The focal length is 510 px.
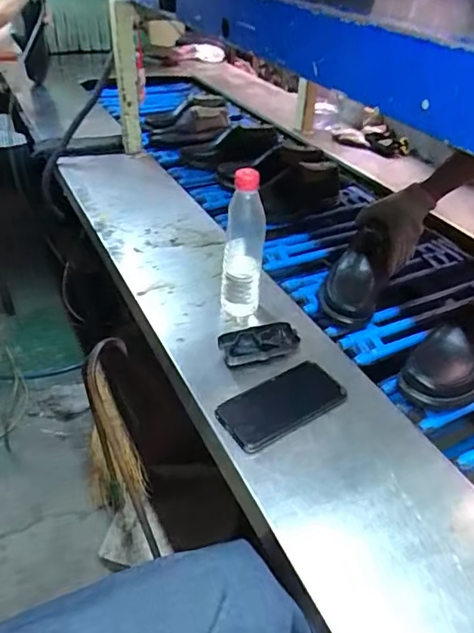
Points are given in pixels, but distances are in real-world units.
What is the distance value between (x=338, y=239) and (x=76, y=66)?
1.964 metres

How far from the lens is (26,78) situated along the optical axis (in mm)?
1776

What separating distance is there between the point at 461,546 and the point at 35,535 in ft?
3.643

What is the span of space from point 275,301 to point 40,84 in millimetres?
1352

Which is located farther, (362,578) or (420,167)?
(420,167)

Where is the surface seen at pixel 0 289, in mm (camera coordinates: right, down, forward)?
(-890, -101, 1911)

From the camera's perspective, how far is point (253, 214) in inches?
28.33

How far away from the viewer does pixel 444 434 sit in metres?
0.957

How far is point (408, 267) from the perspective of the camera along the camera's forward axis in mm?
1014

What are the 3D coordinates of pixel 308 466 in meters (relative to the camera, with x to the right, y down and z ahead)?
(0.082, 0.172, 0.584)

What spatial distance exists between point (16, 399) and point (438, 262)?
1.286 m

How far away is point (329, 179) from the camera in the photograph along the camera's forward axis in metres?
1.214

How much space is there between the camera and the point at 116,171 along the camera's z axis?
1266 mm

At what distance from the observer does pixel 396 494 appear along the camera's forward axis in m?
0.566

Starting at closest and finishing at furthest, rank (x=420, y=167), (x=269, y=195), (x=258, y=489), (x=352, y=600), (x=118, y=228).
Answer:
(x=352, y=600) → (x=258, y=489) → (x=118, y=228) → (x=269, y=195) → (x=420, y=167)

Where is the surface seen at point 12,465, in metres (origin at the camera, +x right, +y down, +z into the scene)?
(-0.627, 0.416, 1.423)

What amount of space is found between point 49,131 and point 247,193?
1.186 meters

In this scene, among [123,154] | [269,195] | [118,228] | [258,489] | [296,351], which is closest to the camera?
[258,489]

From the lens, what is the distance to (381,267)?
91.3 centimetres

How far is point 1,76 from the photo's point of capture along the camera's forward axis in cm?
192.5

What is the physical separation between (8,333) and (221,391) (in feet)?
4.460

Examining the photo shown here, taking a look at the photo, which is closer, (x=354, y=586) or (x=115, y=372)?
(x=354, y=586)

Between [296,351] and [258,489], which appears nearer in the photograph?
[258,489]
